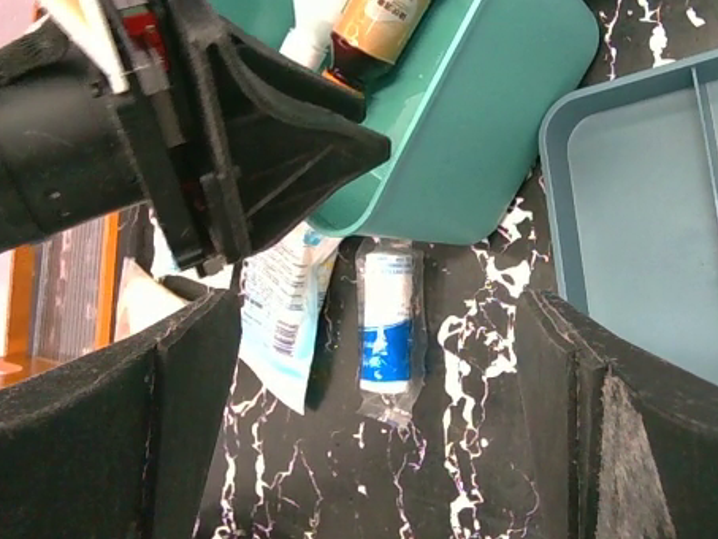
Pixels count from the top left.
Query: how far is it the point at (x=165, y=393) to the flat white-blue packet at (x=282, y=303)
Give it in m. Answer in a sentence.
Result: Between the point at (x=165, y=393) and the flat white-blue packet at (x=282, y=303), the distance is 0.316 metres.
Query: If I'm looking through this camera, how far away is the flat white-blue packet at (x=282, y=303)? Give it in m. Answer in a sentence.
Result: The depth at the flat white-blue packet at (x=282, y=303) is 0.420 metres.
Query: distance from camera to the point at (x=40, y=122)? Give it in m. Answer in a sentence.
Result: As far as I can tell, the point at (x=40, y=122) is 0.183 metres from the camera.
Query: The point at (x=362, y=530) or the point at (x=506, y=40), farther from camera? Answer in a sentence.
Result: When the point at (x=362, y=530) and the point at (x=506, y=40) are compared by camera distance, the farther is the point at (x=362, y=530).
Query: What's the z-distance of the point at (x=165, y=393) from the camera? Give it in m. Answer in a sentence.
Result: Measured from the camera, the point at (x=165, y=393) is 0.105 metres away.
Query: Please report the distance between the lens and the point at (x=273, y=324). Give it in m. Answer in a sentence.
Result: The range from the camera to the point at (x=273, y=324) is 0.430 metres.
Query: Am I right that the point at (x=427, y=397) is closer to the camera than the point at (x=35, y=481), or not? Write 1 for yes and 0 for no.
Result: 0
